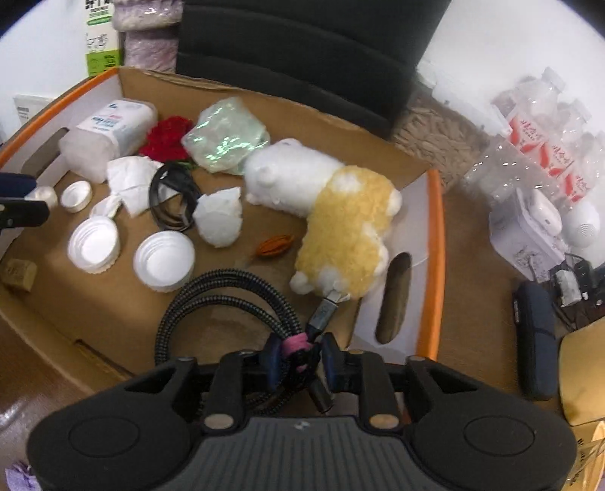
Does point [345, 38] fall at a range of less than 11 centimetres from the camera? -> nope
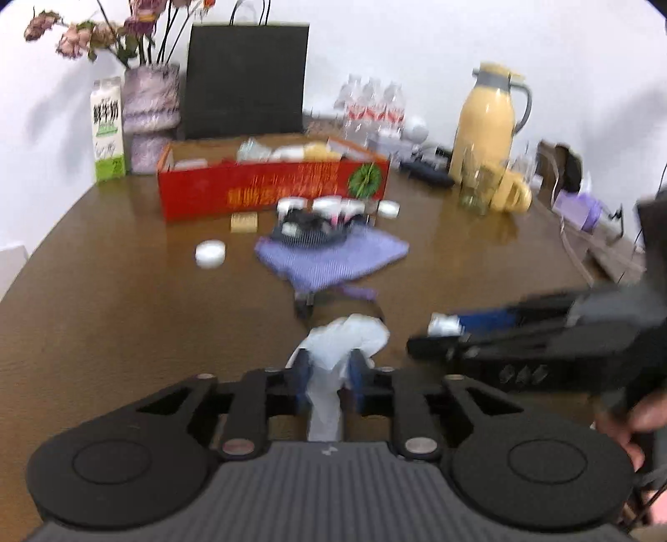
Does point [197, 253] fall at a range of less than 50 centimetres from the camera? -> yep
